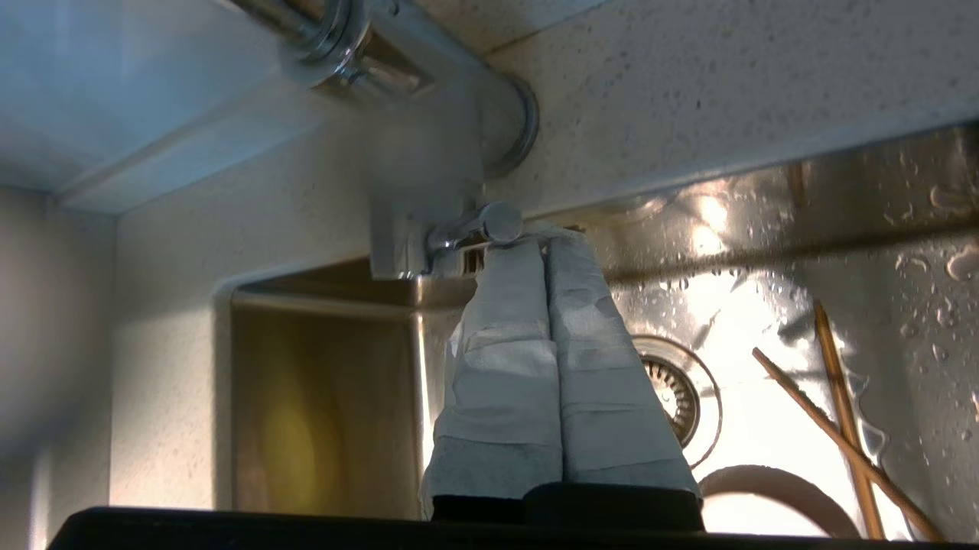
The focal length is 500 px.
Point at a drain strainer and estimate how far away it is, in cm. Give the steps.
Position in the image: (684, 386)
Endpoints: (662, 338), (713, 448)
Size in pixels = √((713 − 662)² + (448 − 338)²) = 121 px
True size ≈ 9.1 cm
Distance = focal length × true size / size in pixels = 500 × 9.1 / 121 = 37.6 cm
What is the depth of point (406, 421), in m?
0.502
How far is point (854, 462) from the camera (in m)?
0.329
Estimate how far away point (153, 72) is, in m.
0.271
